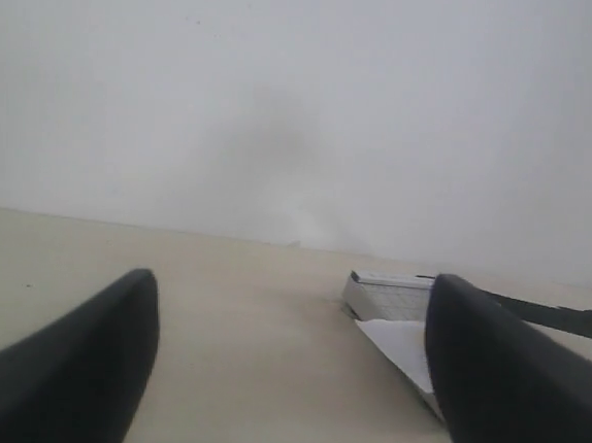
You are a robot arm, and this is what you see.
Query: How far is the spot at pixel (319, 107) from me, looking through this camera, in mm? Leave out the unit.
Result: 695
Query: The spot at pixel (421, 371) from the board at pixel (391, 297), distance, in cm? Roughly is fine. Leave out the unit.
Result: 15
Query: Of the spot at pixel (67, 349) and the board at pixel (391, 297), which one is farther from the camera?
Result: board at pixel (391, 297)
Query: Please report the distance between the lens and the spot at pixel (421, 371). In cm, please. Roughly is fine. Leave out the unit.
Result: 51
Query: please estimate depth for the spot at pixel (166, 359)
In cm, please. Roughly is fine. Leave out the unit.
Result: 47
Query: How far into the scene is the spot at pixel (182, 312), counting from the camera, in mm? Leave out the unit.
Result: 537
